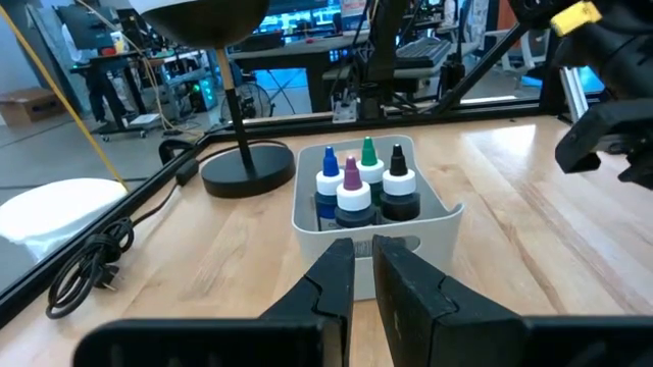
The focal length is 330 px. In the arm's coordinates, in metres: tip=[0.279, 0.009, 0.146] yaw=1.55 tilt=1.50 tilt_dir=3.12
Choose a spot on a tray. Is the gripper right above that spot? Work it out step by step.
Tray: at (434, 220)
Spot straight below the gripper: below the picture
Gap right in the picture ≈ 0.062 m
Gap up in the picture ≈ 0.125 m
Picture right, in the arm's axes = (cos(yaw), sin(yaw)) = (cos(1.55), sin(1.55)) = (0.021, 1.000)
Picture up, in the arm's axes = (-sin(yaw), cos(yaw)) = (-1.000, 0.021)
Move = gap right × picture right + gap up × picture up = 0.062 × (0.021, 1.000) + 0.125 × (-1.000, 0.021) = (-0.124, 0.065) m
New position = tip + move = (0.279, 0.009) + (-0.124, 0.065) = (0.155, 0.074) m
Length of the move = √((-0.124)² + 0.065²) = 0.140 m
Lined up (within 0.02 m)? 0.140 ≥ 0.02, so no
